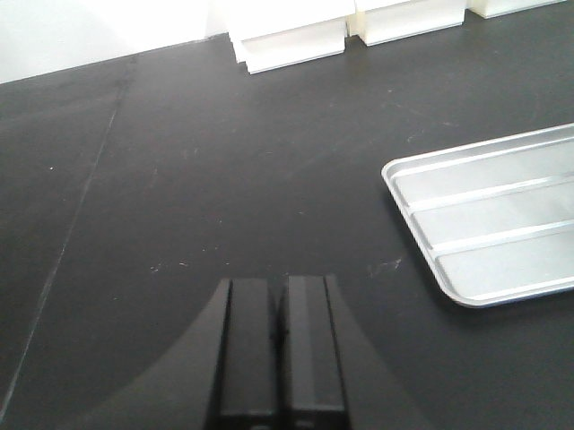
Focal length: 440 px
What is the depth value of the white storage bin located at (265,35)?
54.4 centimetres
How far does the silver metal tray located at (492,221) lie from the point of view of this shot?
29.6 centimetres
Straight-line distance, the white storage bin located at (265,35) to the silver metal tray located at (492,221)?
36.3 centimetres
